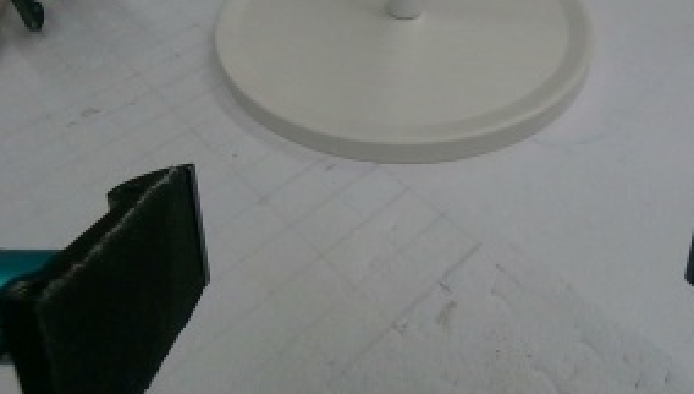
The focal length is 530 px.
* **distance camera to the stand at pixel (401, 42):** 10.8 in
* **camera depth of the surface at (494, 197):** 8.6 in
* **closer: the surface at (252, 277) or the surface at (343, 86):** the surface at (252, 277)
